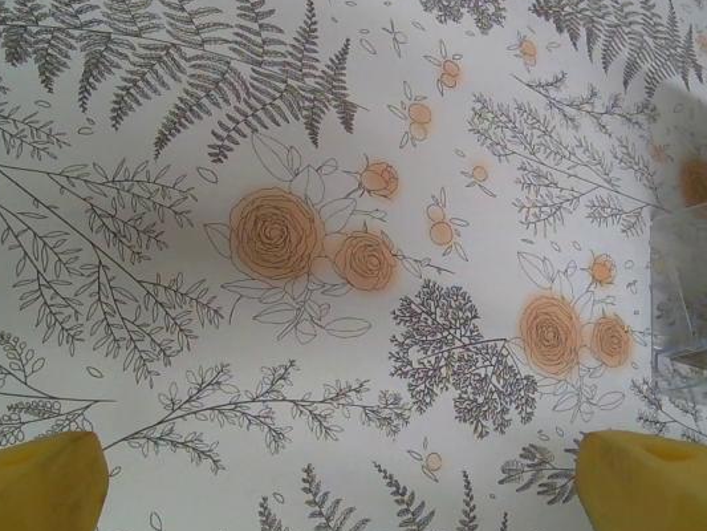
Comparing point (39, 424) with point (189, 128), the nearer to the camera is point (39, 424).
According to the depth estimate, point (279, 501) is 191 mm from the camera.
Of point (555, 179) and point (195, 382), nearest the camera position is point (195, 382).
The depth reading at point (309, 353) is 208 mm.
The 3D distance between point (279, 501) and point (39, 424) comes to 87 mm.
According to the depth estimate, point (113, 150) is 193 mm from the camera.
